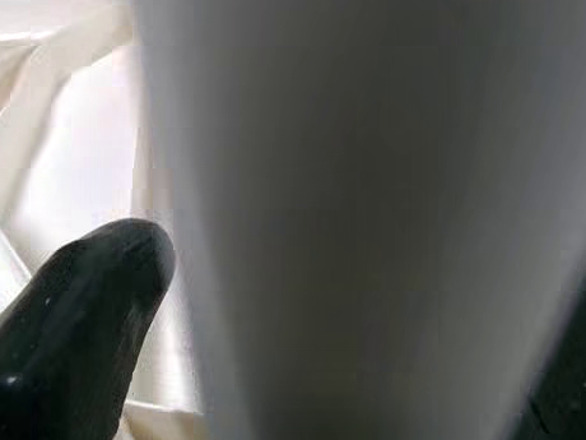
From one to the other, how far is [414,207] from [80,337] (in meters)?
0.04

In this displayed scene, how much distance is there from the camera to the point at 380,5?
0.168ft

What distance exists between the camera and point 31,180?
278 millimetres

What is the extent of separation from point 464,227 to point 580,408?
31 millimetres

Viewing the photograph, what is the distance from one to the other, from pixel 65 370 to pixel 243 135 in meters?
0.04

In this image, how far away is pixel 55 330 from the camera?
0.205ft

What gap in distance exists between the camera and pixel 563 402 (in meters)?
0.07

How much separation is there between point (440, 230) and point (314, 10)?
1.09 inches

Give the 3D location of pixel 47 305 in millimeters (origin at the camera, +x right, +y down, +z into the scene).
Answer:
(-30, 10, 64)

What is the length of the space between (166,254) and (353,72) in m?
0.05

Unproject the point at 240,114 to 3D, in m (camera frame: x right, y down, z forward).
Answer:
(-0.006, -0.012, 0.059)

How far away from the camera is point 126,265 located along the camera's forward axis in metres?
0.07

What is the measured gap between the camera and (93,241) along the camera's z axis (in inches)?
3.01

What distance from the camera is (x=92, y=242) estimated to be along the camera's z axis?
7.6cm

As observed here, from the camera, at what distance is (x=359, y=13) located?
5.2 centimetres

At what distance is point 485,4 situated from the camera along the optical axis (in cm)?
4.8

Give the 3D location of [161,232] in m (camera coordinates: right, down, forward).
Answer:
(-0.021, 0.002, 0.082)
